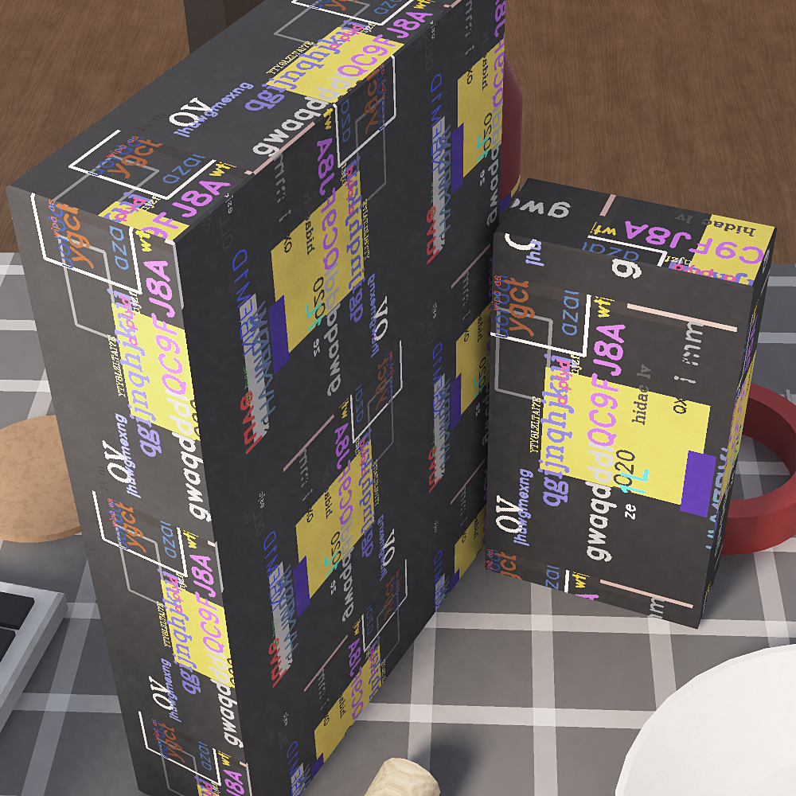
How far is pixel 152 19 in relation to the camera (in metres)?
2.778

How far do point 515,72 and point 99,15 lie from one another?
0.782m

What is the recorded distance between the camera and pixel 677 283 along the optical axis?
553 millimetres

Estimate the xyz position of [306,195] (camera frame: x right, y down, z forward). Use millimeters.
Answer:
(-27, -60, 452)

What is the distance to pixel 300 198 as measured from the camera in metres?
0.449

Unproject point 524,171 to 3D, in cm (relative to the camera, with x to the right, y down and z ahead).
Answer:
(19.5, -35.1, 237.0)

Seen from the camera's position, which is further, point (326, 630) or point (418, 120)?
point (326, 630)

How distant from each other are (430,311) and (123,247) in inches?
6.83

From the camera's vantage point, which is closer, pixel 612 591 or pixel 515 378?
pixel 515 378

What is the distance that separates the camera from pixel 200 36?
1681 millimetres

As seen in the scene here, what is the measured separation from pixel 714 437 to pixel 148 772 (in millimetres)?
254

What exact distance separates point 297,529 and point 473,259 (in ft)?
0.427

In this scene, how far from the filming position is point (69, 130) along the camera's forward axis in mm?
2488

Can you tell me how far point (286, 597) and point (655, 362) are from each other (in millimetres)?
166

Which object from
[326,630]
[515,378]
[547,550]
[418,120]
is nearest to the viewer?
[418,120]

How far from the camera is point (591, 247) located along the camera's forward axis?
1.842 ft

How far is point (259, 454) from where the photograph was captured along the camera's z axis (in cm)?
47.8

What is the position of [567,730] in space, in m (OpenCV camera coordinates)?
(0.069, 0.135, 0.623)

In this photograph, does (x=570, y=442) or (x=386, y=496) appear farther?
(x=570, y=442)

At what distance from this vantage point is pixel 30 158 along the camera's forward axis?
242.6cm

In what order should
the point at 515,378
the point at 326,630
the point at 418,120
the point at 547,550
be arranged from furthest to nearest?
the point at 547,550
the point at 515,378
the point at 326,630
the point at 418,120

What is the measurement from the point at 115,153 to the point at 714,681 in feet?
1.076

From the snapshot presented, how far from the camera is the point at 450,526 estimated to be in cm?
65.3
